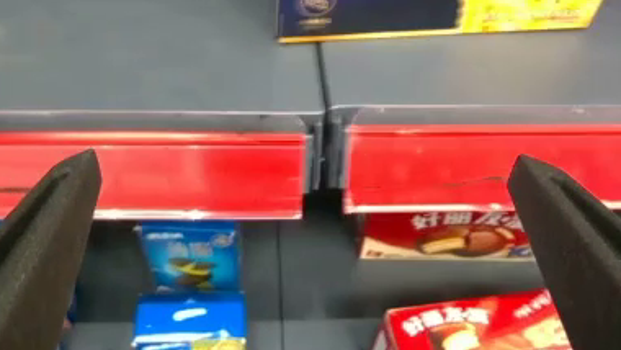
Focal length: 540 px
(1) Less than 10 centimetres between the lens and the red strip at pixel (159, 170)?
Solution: nope
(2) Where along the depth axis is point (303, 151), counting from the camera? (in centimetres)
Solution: approximately 22.4 centimetres
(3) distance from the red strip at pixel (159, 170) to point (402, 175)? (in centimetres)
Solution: approximately 10.4 centimetres
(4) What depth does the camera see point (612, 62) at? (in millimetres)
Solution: approximately 259 millimetres
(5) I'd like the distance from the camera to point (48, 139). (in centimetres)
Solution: approximately 21.4 centimetres
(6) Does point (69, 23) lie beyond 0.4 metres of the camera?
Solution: nope
